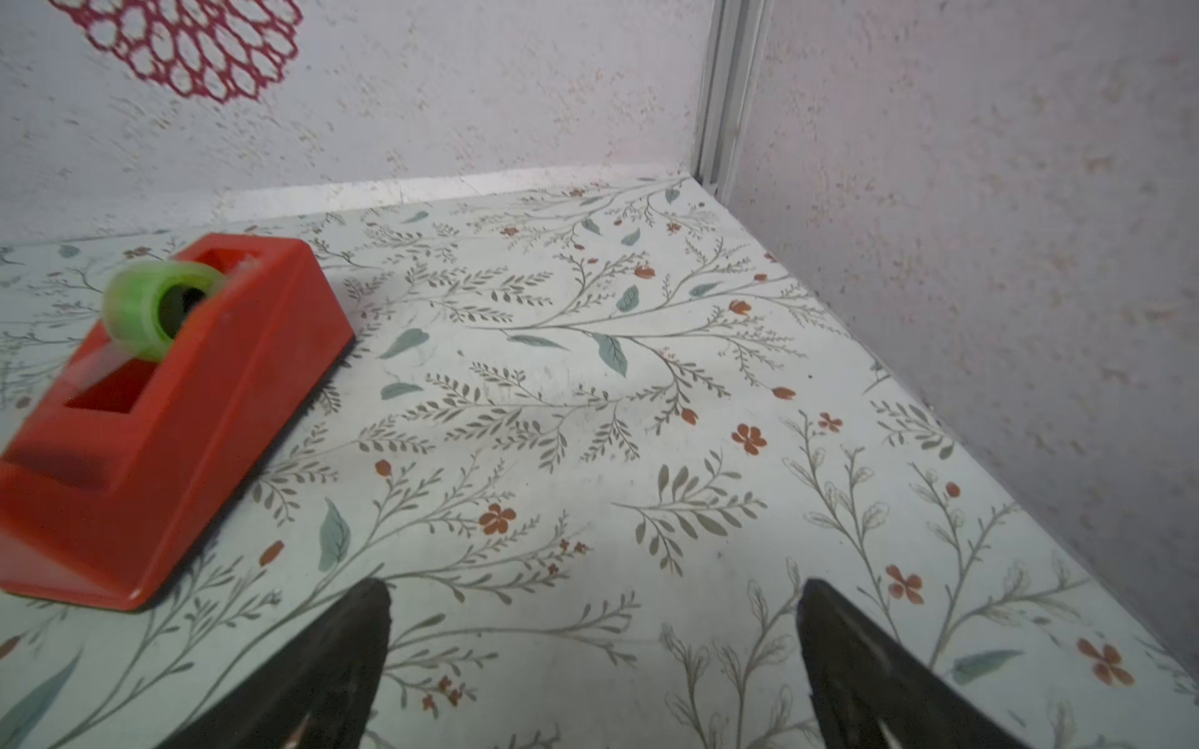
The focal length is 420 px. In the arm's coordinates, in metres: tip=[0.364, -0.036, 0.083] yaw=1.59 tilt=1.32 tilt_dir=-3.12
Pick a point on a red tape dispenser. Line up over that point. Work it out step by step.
Red tape dispenser: pixel (163, 416)
Where the gripper would land: (598, 693)
Gap right in the image ≈ -0.160 m
Gap up in the image ≈ 0.069 m
Image right, in the arm's axes = (cos(yaw), sin(yaw)) = (cos(1.59), sin(1.59)) = (-0.019, 1.000)
Image up, in the arm's axes = (-sin(yaw), cos(yaw)) = (-1.000, -0.019)
Move = gap right * image right + gap up * image up = -0.160 * (-0.019, 1.000) + 0.069 * (-1.000, -0.019) = (-0.066, -0.161) m
Goal = tip + move = (0.364, -0.036) + (-0.066, -0.161) = (0.298, -0.197) m
Distance to move = sqrt((-0.066)^2 + (-0.161)^2) = 0.174 m
Lined up to begin with (within 0.02 m)? 0.174 >= 0.02, so no
